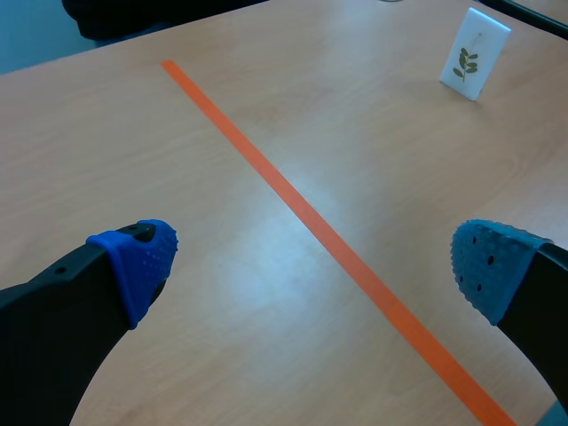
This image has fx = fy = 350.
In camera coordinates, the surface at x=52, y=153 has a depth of 38.0 cm.
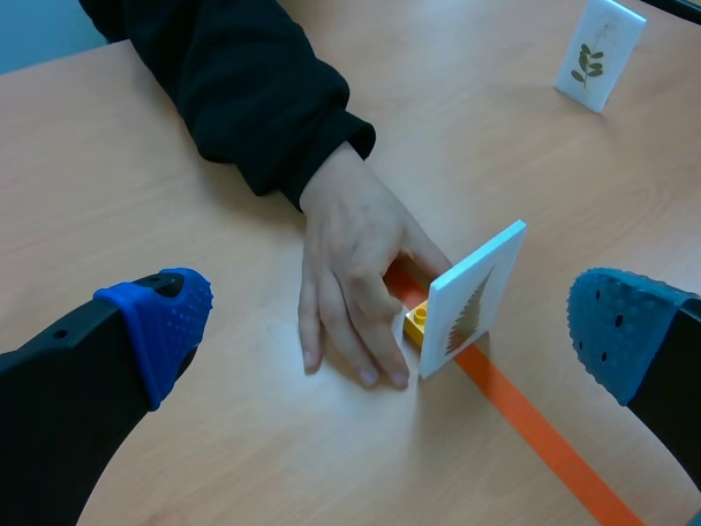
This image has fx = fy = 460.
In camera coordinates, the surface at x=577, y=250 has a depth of 34.7 cm.
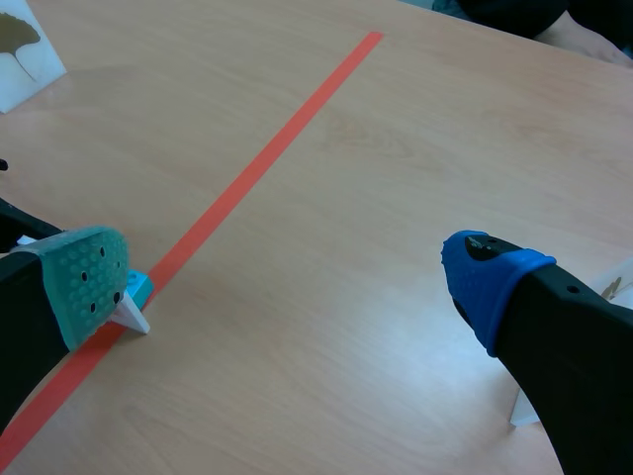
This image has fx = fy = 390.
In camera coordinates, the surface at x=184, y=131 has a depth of 42.6 cm.
